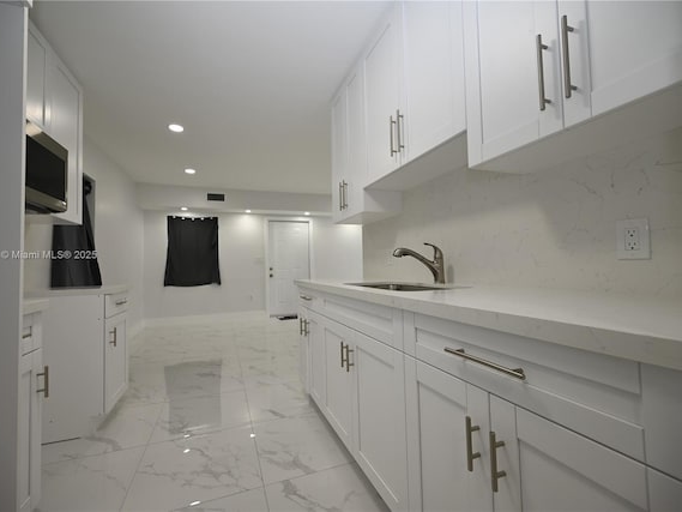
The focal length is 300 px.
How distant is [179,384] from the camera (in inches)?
101

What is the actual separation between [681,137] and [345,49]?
1.66m

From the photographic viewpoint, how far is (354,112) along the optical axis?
6.63 ft

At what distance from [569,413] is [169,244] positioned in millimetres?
5781

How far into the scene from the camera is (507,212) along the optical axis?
1.36 m

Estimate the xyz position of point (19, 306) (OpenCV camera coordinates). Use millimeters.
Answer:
(-1092, 170, 955)

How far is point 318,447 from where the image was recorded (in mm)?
1667

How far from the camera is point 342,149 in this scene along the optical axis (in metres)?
2.23

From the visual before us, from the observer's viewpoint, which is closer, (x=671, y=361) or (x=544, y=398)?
(x=671, y=361)

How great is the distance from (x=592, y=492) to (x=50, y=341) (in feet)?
8.10

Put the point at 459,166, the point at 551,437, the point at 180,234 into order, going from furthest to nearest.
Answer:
the point at 180,234 → the point at 459,166 → the point at 551,437

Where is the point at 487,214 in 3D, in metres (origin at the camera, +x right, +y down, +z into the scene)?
(0.70, -0.20, 1.46)

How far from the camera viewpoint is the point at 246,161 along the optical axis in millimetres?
3790

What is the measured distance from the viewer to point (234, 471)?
4.82ft

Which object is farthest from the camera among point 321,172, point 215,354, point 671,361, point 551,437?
point 321,172

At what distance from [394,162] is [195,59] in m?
1.48

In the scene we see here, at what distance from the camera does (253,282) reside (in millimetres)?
5769

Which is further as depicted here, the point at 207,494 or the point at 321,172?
the point at 321,172

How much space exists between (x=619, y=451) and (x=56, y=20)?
2.75 m

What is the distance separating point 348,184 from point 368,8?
3.20ft

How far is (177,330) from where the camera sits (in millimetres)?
4645

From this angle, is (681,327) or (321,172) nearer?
(681,327)

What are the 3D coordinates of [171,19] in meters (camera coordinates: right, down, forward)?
(-0.92, -1.28, 1.57)
